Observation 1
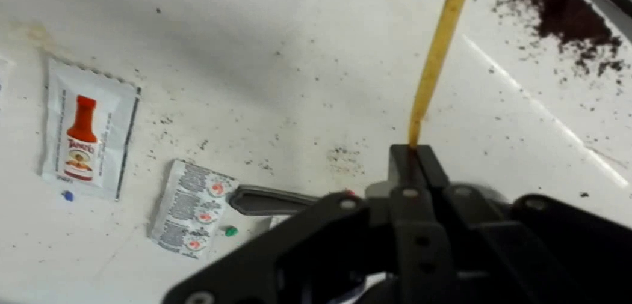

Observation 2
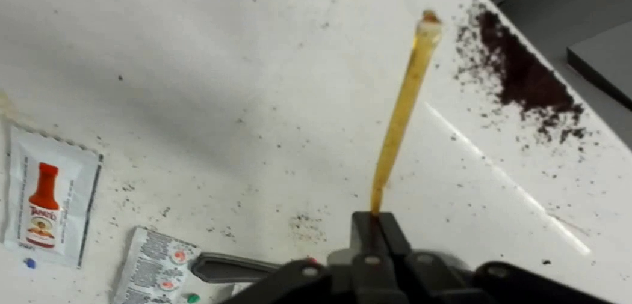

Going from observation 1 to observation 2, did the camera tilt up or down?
up
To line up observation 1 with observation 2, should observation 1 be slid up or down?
down
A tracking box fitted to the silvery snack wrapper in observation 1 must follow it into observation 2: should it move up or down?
down
